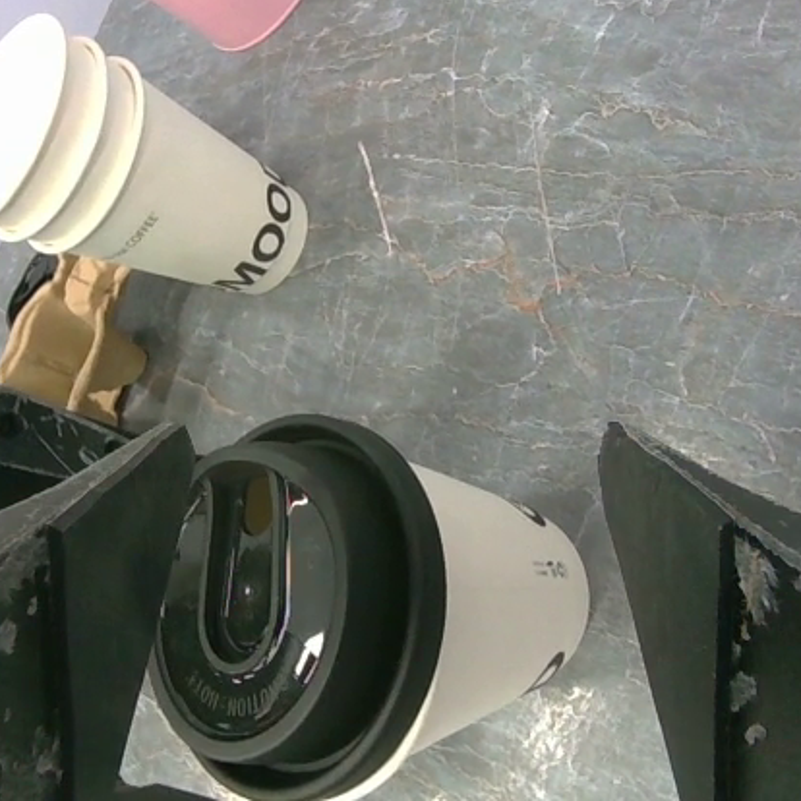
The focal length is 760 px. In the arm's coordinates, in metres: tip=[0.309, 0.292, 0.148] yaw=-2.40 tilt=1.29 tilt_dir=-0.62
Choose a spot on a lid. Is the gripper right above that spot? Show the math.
Lid: pixel (10, 105)
Where the gripper would land: (638, 515)
Error right in the picture ~ -0.175 m
Error up in the picture ~ 0.155 m
Picture right, in the arm's axes = (cos(yaw), sin(yaw)) = (cos(-2.40), sin(-2.40)) = (-0.737, -0.675)
Picture up, in the arm's axes = (-sin(yaw), cos(yaw)) = (0.675, -0.737)
Move = error right * picture right + error up * picture up = -0.175 * (-0.737, -0.675) + 0.155 * (0.675, -0.737) = (0.234, 0.004) m
Goal = tip + move = (0.309, 0.292) + (0.234, 0.004) = (0.543, 0.296) m
Distance to move = sqrt(0.234**2 + 0.004**2) = 0.234 m
Lined up (within 0.02 m)? 0.234 >= 0.02, so no
